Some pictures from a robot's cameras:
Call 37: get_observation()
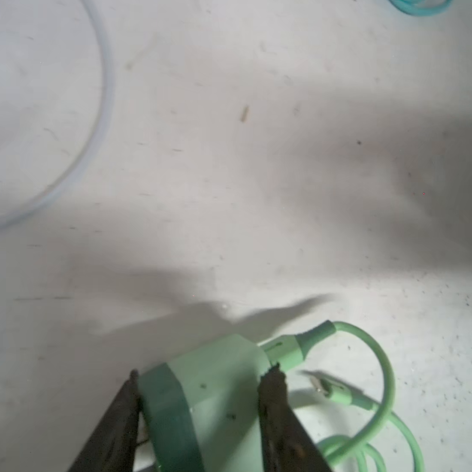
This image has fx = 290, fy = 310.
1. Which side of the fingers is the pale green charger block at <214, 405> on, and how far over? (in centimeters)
Right 0.6 cm
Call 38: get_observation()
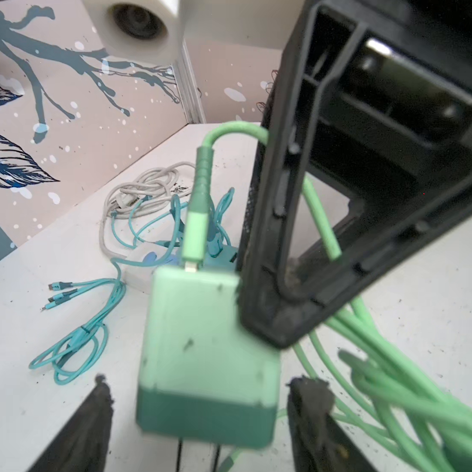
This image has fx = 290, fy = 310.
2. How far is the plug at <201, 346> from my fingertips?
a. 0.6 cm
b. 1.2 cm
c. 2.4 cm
c
